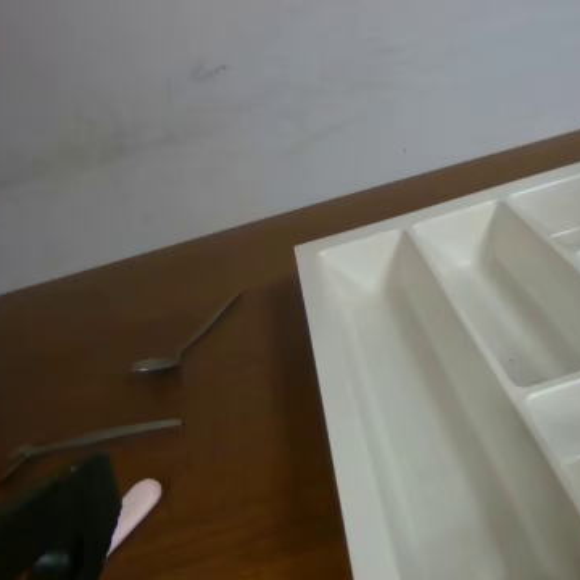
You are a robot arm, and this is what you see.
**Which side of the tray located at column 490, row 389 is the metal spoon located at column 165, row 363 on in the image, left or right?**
Left.

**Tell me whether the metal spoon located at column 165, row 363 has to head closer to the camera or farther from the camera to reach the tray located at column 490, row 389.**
Closer.

